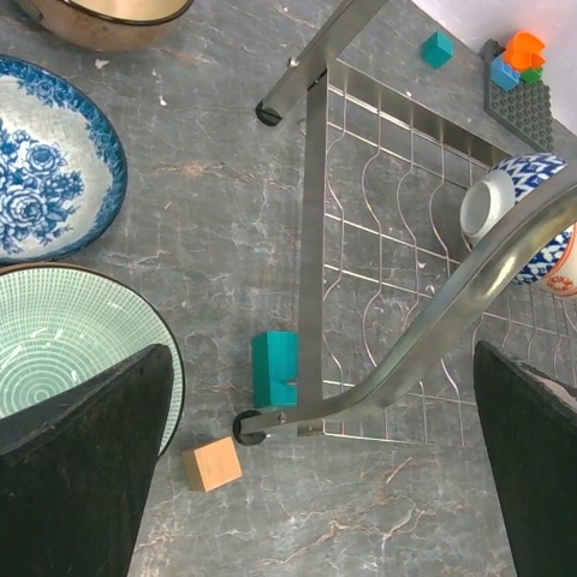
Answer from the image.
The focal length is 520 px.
**How much more must the gripper move forward for its fingers to be level with the pale green bowl near (27, 349)?**
64 mm

**Relative to the gripper, is the pale green bowl near (27, 349) on the left?**
yes

